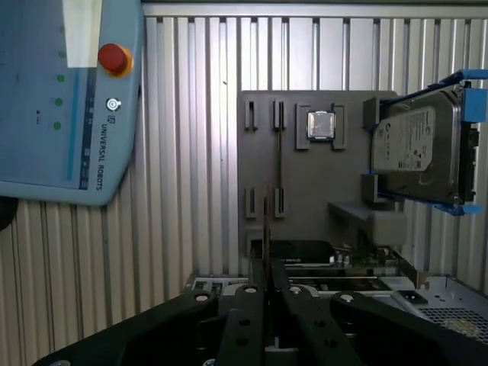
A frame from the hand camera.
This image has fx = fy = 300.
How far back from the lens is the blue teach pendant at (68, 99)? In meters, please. 0.351 m
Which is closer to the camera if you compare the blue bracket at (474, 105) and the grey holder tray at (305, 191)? The blue bracket
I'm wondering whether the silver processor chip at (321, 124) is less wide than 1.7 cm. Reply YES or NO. NO
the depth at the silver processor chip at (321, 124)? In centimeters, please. 37.3 cm
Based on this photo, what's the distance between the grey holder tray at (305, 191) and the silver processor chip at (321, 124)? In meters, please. 0.087 m
